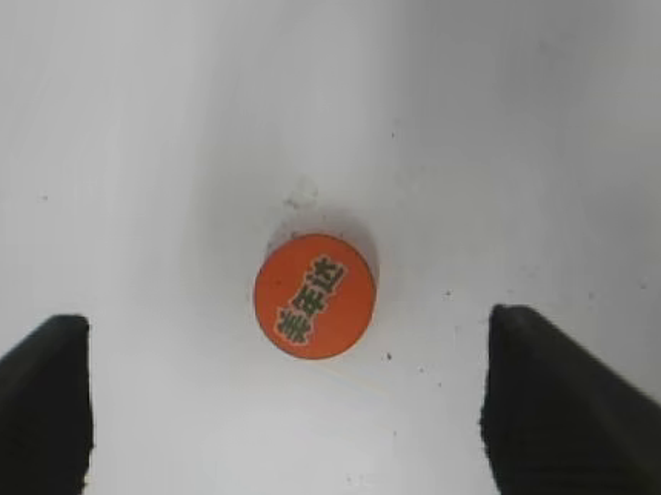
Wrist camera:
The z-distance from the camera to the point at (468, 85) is 0.169 m.
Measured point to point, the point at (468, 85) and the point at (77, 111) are 0.093 m apart.
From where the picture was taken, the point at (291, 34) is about 0.172 m away.
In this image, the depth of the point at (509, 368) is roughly 0.111 m.
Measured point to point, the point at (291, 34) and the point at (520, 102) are 0.054 m apart.
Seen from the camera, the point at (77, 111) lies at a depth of 0.180 m.
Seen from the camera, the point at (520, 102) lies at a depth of 0.168 m.
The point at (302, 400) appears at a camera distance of 0.181 m.
